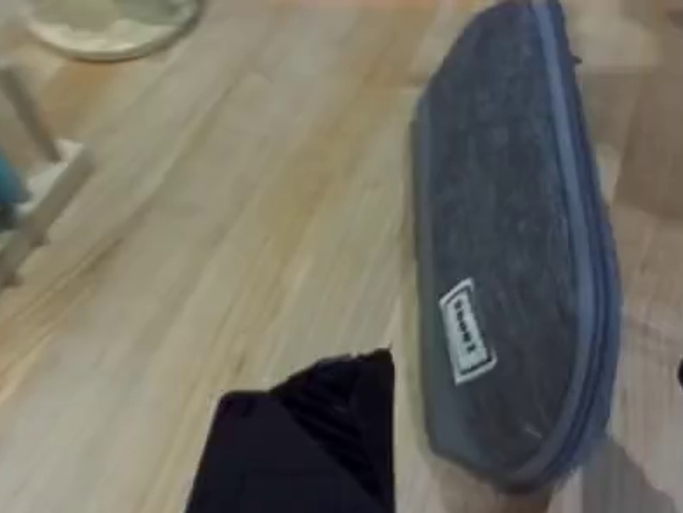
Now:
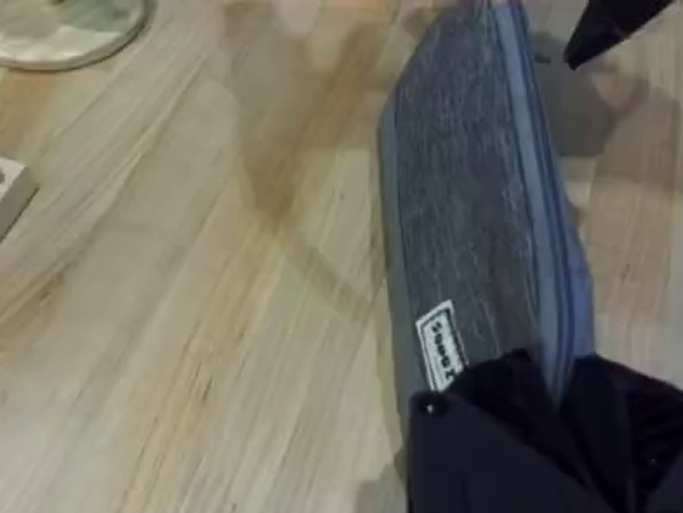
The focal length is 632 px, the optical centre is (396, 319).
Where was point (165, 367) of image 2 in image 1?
[205, 337]
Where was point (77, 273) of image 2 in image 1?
[125, 248]
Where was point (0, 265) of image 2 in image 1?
[56, 238]
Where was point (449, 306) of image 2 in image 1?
[469, 284]
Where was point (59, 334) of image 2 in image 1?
[108, 303]
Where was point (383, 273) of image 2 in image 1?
[412, 258]
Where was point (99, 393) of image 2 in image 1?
[143, 359]
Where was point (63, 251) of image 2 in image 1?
[113, 227]
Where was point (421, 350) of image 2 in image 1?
[444, 326]
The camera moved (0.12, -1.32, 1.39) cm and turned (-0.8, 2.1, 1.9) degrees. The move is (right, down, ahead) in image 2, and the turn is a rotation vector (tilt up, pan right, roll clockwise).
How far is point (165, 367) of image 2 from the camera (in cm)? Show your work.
In image 1: (205, 337)
Lens distortion: small
With the camera's turn undone = (205, 337) rotated by (0.8, -2.1, -1.9) degrees = (180, 335)
Shift in y = 335 - 367 = -32 px
Pixels from centre = 335 - 319 = 16 px
Depth = (focal length * move down - pixels from centre * move ahead) / shift = (632 * (-1.32) - 16 * 1.39) / (-32) = (-834.24 - 22.24) / (-32) = -856.48 / (-32) = 26.8 cm
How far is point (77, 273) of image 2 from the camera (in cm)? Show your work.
In image 1: (125, 248)
Lens distortion: small
With the camera's turn undone = (125, 248) rotated by (0.8, -2.1, -1.9) degrees = (94, 247)
Shift in y = 247 - 273 = -26 px
Pixels from centre = 247 - 319 = -72 px
Depth = (focal length * move down - pixels from centre * move ahead) / shift = (632 * (-1.32) - (-72) * 1.39) / (-26) = (-834.24 - (-100.08)) / (-26) = -734.16 / (-26) = 28.2 cm
